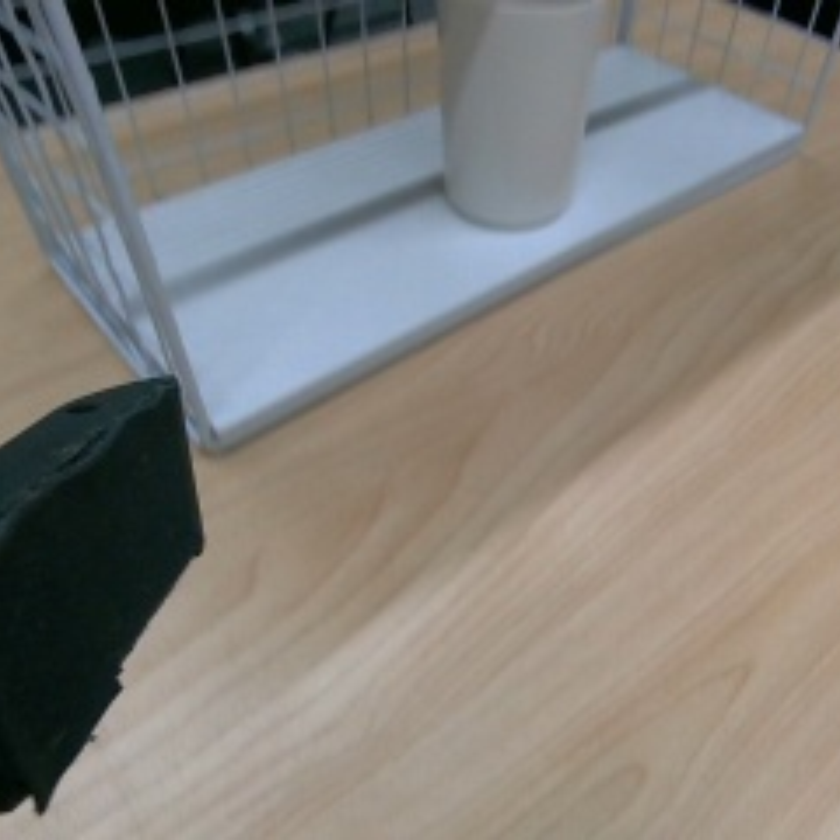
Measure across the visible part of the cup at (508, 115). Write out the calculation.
Actual size ≈ 6.3 cm
Edges: (442, 115), (586, 115)
Size in the image = 586 - 442 = 144 px
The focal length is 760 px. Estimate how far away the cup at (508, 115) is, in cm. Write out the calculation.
Depth = focal length * actual size / size in the image = 760 * 6.3 / 144 = 33.2 cm
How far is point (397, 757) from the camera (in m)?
0.216
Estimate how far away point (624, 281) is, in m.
0.373
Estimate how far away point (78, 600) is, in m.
0.069
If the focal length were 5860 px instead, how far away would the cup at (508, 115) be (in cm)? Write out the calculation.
Depth = focal length * actual size / size in the image = 5860 * 6.3 / 144 = 256.4 cm
